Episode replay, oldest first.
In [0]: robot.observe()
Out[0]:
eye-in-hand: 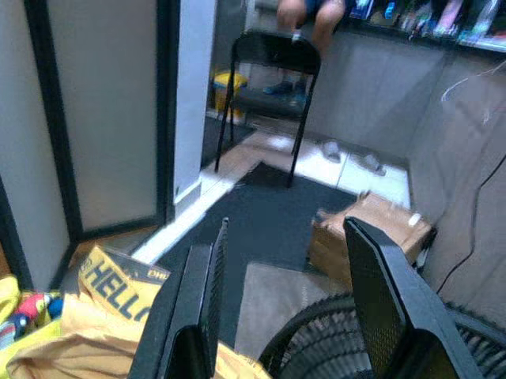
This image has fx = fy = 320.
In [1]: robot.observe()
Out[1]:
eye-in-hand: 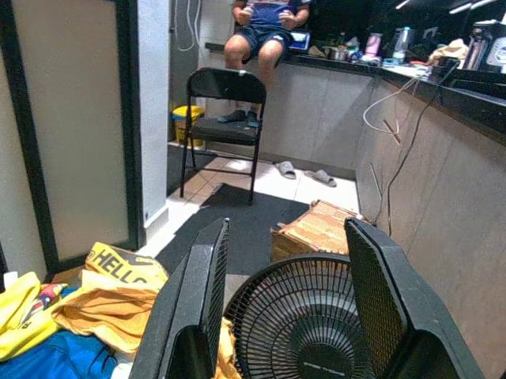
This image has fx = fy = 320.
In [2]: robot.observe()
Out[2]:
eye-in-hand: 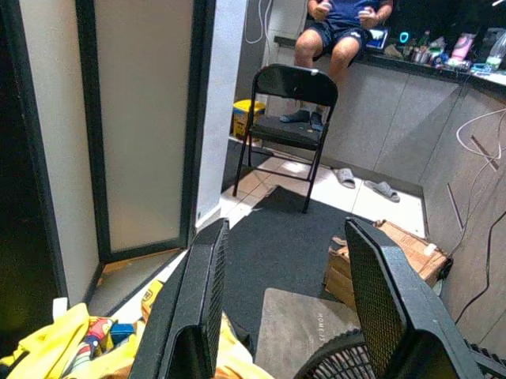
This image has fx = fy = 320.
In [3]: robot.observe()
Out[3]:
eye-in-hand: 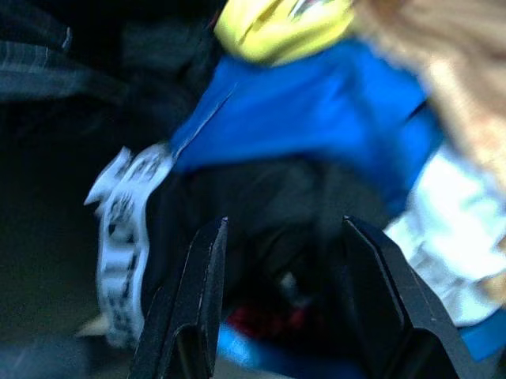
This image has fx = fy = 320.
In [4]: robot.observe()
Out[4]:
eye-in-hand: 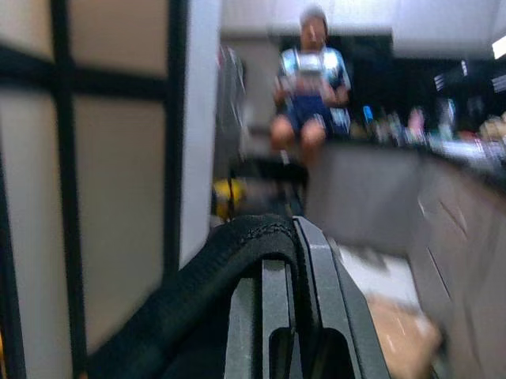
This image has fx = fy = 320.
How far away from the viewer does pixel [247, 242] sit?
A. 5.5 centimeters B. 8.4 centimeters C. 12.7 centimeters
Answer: B. 8.4 centimeters
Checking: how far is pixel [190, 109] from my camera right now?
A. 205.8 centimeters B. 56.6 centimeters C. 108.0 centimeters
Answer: C. 108.0 centimeters
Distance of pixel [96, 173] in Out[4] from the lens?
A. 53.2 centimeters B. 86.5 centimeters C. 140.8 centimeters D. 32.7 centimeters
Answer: B. 86.5 centimeters
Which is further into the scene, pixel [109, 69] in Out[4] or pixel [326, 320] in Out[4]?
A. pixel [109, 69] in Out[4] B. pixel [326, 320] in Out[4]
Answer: A. pixel [109, 69] in Out[4]
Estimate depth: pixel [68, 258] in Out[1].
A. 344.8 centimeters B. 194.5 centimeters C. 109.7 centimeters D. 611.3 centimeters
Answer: C. 109.7 centimeters
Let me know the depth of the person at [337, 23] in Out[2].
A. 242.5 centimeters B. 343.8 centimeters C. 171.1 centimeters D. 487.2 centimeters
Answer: C. 171.1 centimeters
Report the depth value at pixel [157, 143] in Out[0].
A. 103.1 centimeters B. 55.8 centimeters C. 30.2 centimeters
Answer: A. 103.1 centimeters
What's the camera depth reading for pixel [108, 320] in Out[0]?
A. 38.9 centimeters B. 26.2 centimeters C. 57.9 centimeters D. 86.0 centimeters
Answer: B. 26.2 centimeters
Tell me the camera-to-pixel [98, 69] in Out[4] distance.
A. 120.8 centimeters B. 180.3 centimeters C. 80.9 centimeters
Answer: C. 80.9 centimeters
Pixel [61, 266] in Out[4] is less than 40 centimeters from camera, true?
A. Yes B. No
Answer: B. No
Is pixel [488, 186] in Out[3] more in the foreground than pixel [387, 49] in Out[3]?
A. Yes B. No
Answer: A. Yes
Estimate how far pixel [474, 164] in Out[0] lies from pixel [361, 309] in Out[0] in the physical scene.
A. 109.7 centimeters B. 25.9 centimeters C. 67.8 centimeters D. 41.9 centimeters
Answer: A. 109.7 centimeters
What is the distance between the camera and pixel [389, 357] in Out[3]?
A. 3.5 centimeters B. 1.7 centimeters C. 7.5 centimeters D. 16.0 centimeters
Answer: C. 7.5 centimeters
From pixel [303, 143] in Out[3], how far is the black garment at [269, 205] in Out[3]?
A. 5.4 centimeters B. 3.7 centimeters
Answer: B. 3.7 centimeters
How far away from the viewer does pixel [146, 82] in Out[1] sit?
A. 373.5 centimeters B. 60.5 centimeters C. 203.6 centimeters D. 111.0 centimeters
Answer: D. 111.0 centimeters
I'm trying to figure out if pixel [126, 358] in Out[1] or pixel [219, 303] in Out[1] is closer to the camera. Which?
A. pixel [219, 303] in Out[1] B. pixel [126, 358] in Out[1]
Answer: A. pixel [219, 303] in Out[1]
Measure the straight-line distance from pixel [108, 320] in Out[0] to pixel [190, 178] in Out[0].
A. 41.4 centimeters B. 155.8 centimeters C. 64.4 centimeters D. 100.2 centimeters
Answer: D. 100.2 centimeters
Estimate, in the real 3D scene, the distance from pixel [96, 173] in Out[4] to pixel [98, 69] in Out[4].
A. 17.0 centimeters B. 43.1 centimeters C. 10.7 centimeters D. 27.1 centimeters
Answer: D. 27.1 centimeters
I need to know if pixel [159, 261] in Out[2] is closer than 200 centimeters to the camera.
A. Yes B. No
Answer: A. Yes
